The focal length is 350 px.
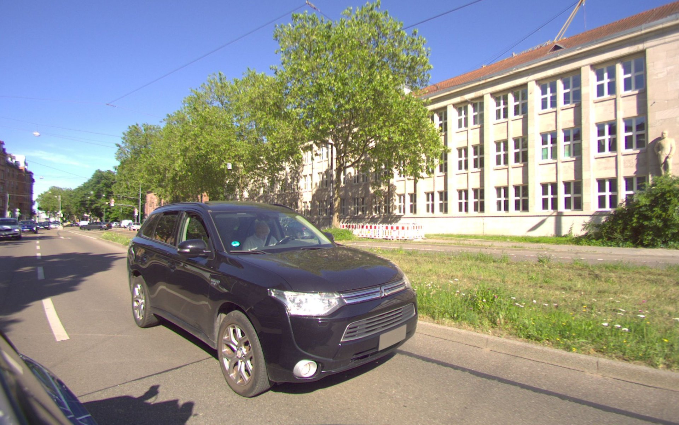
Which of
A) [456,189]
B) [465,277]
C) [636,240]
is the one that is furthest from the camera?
[456,189]

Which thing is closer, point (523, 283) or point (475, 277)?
point (523, 283)

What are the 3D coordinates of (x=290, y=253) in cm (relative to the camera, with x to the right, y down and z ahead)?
(-53, 49, 432)

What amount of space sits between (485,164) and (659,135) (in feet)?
33.5

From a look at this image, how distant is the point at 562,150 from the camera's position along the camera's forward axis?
24192 millimetres

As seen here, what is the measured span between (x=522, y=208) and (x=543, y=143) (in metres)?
5.11

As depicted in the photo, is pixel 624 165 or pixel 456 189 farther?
pixel 456 189

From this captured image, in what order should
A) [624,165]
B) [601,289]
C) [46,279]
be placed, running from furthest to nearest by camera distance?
[624,165] > [46,279] > [601,289]

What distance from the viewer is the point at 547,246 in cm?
1989

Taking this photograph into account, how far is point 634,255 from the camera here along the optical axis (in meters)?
15.0

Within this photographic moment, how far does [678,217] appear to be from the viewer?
15298mm

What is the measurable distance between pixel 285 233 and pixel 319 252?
0.65 metres

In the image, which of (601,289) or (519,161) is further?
(519,161)

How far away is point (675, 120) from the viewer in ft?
64.2

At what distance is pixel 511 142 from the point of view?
87.6 ft

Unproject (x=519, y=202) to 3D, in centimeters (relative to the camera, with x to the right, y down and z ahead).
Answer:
(1379, -64, 2629)

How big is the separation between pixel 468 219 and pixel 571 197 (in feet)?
23.9

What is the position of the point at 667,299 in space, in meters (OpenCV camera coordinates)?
(5.68, 1.45, 6.01)

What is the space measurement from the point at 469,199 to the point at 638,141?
13.5 meters

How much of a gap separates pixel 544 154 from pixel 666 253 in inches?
433

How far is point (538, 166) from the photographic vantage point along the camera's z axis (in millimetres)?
25153

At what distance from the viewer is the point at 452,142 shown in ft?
99.6

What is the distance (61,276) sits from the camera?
10.2m
